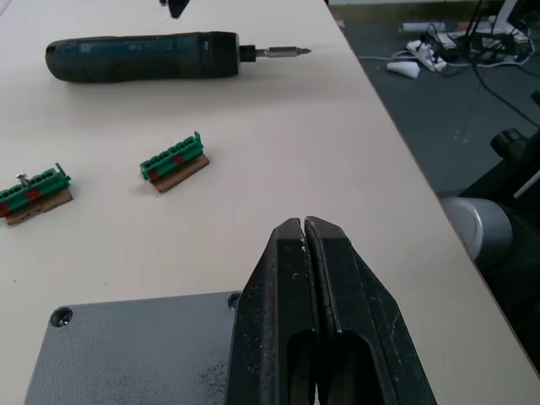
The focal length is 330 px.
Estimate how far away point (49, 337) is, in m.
0.119
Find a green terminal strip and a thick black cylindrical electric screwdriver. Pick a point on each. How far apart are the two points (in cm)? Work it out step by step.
Green terminal strip: at (186, 149), depth: about 22.9 cm
Thick black cylindrical electric screwdriver: at (194, 55), depth: about 28.3 cm
Gap in the image plane: about 9.0 cm
Depth gap = 28.3 - 22.9 = 5.4 cm
Distance = sqrt(gap in the image plane^2 + depth gap^2) = sqrt(9.0^2 + 5.4^2) = 10.5 cm
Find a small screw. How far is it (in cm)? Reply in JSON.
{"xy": [21, 176], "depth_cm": 20.6}
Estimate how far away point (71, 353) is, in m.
0.116
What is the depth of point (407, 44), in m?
1.491
